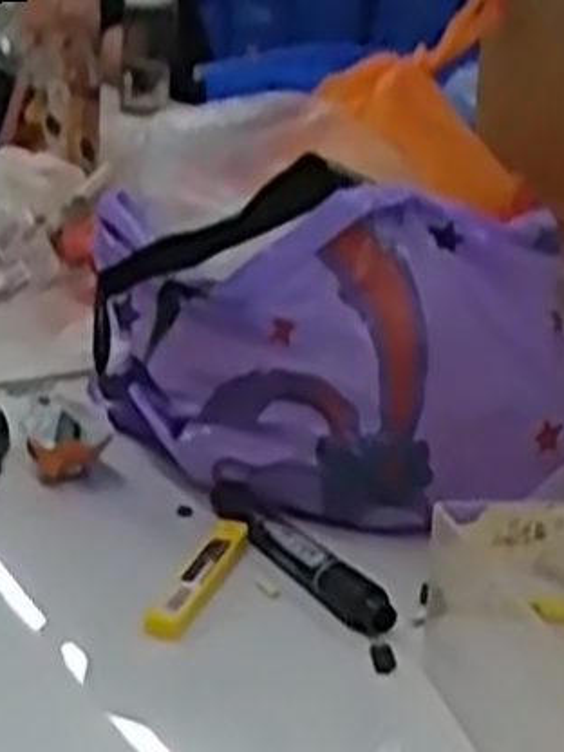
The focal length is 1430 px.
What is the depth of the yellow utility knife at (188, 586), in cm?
64.2
